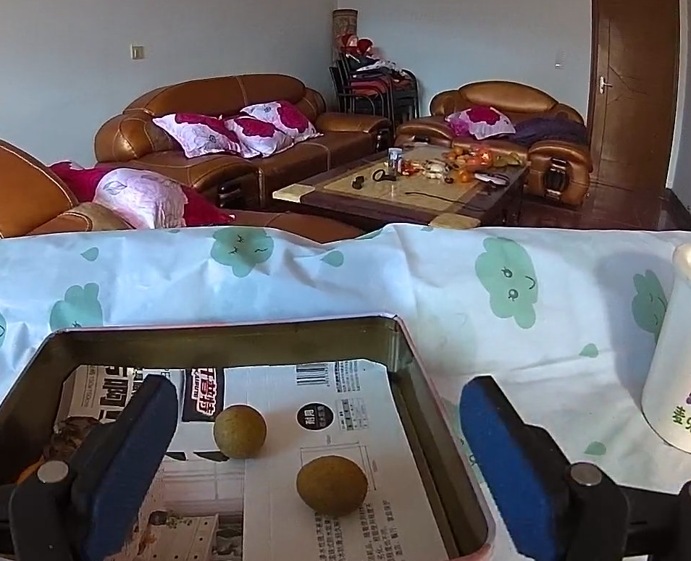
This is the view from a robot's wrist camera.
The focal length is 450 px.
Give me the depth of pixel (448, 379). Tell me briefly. In this image, the depth of pixel (448, 379) is roughly 26.1 cm.
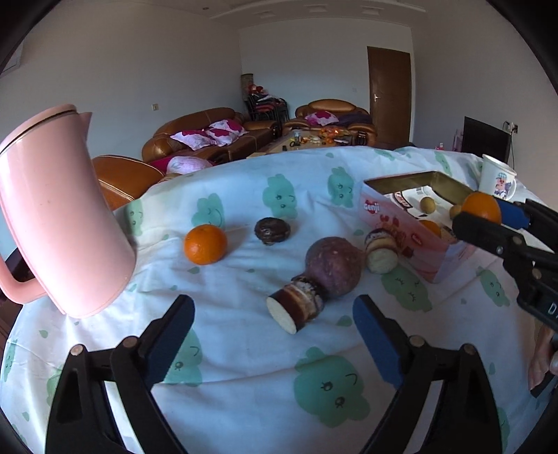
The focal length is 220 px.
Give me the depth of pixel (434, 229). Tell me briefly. In this image, the depth of pixel (434, 229) is roughly 18.5 cm.
